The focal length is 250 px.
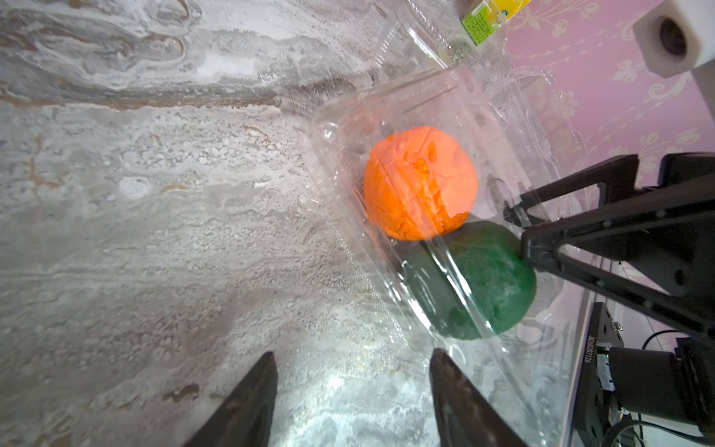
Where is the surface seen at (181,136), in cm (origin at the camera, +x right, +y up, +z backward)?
(-8.6, 3.8, -12.4)

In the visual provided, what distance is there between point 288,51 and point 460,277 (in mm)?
177

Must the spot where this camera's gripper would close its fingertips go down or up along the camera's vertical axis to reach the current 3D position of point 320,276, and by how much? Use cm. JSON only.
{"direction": "up", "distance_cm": 1.9}

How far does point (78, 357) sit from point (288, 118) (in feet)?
0.46

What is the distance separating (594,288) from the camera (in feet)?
0.38

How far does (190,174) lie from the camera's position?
121 millimetres

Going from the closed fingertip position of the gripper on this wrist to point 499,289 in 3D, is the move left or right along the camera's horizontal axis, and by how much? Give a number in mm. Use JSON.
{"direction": "right", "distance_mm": 75}

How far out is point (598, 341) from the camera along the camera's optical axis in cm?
31.8

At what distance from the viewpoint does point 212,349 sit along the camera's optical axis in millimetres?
109

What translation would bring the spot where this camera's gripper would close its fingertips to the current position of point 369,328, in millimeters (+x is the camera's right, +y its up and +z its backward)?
(9, -12, -59)

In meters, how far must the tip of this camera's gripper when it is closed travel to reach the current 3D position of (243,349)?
0.06

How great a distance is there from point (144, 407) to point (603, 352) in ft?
1.46

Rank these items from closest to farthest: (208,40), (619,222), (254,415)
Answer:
(254,415) → (619,222) → (208,40)

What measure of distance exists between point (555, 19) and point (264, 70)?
0.56 m

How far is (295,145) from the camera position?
6.23 inches

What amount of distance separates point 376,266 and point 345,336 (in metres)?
0.05

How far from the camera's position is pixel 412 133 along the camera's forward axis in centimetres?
14.7

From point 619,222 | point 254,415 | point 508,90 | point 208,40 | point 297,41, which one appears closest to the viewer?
point 254,415

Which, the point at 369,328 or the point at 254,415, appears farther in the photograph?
the point at 369,328

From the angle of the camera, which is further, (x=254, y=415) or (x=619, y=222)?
(x=619, y=222)

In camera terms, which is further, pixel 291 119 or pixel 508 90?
pixel 508 90

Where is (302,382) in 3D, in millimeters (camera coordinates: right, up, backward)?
(-26, -76, -125)

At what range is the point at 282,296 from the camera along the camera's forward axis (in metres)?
0.13

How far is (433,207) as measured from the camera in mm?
137

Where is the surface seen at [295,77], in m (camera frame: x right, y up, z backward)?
(-0.041, 0.091, -0.172)

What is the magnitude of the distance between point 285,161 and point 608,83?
1.934 feet

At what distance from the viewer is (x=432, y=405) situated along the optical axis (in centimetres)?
16.5
